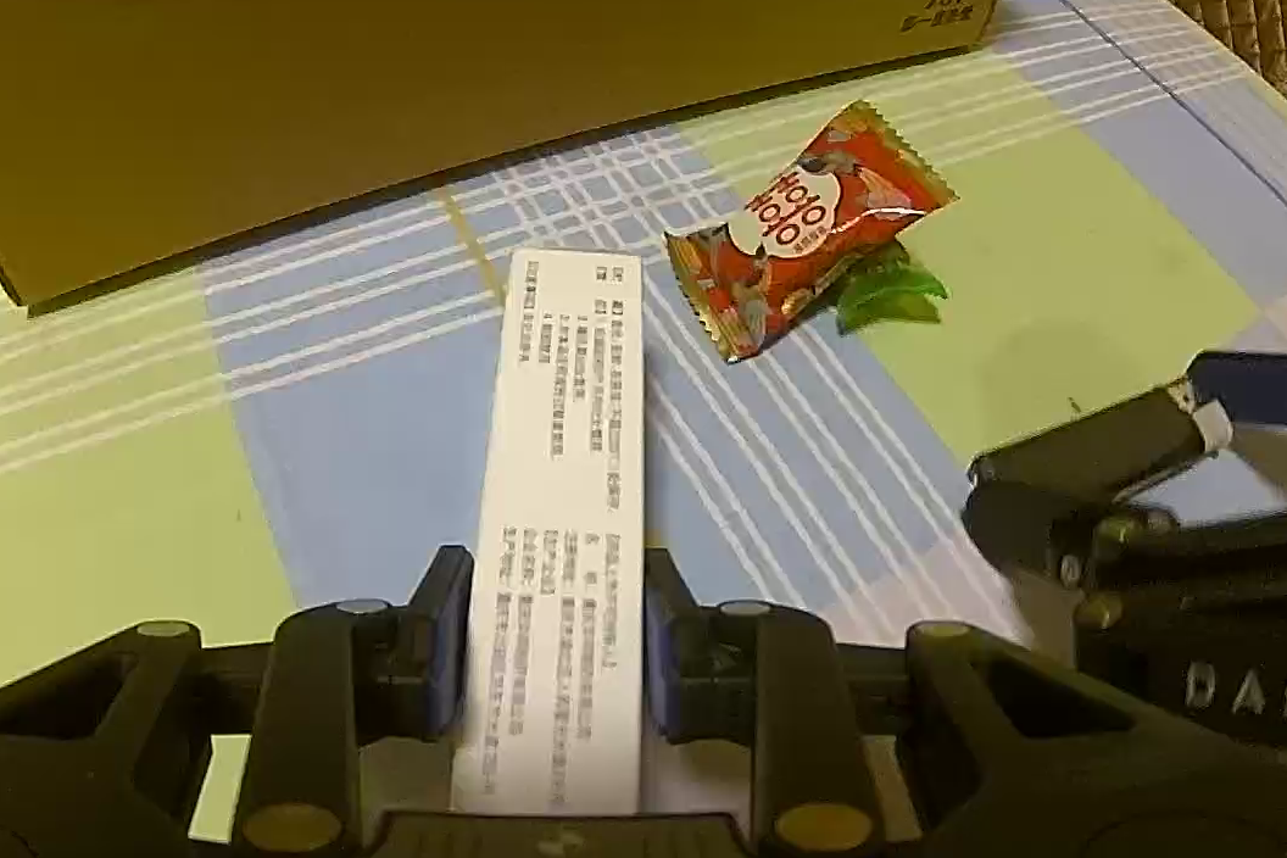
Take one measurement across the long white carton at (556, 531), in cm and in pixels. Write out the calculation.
Actual size: about 2.5 cm
Edge pixels: (477, 529), (642, 535)
Size in the image = sqrt((642 - 477)^2 + (535 - 529)^2) = 165 px
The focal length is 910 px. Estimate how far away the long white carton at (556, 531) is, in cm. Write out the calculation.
Distance = focal length * actual size / size in the image = 910 * 2.5 / 165 = 13.8 cm
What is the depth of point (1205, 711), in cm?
9.7
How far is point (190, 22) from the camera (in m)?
0.173
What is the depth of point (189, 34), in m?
0.175
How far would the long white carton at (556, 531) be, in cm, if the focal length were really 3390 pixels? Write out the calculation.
Distance = focal length * actual size / size in the image = 3390 * 2.5 / 165 = 51.4 cm
